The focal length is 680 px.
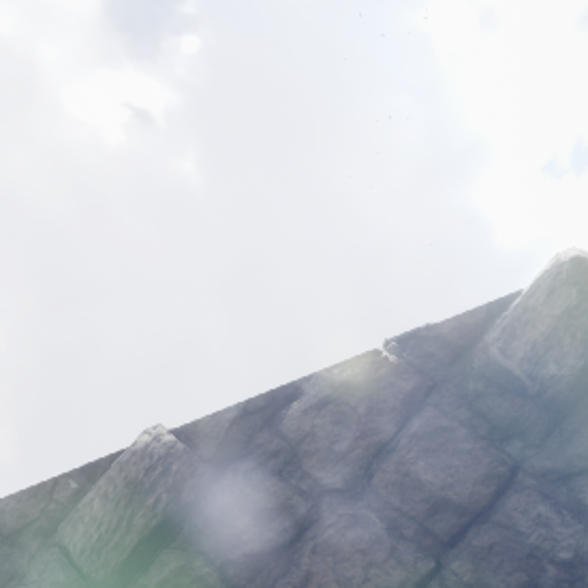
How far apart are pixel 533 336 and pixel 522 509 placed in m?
0.68

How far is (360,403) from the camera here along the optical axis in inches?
110

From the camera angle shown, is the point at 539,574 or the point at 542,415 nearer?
the point at 539,574

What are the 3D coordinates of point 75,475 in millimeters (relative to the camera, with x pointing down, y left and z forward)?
(859, 1010, 3060)

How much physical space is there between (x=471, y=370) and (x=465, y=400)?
0.44ft

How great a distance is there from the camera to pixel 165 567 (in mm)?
2624

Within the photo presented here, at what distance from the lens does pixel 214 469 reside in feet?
9.28

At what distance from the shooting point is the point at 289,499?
8.61ft

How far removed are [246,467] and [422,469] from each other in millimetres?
737

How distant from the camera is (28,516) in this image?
3013 millimetres

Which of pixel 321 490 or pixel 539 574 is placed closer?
pixel 539 574

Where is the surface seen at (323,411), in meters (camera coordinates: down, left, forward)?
(0.51, -0.12, 2.82)

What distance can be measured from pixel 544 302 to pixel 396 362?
2.03ft

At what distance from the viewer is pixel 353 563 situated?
2382 mm

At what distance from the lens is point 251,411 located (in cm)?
294

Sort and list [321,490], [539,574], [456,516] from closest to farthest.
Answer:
[539,574]
[456,516]
[321,490]

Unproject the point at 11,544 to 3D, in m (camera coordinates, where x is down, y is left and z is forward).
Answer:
(1.15, 1.29, 2.95)

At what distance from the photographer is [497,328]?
8.93ft

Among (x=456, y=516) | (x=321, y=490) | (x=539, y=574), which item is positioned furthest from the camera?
(x=321, y=490)

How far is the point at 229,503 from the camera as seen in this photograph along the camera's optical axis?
2703 mm

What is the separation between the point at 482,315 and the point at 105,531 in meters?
1.82

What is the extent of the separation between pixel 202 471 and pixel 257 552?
45 cm
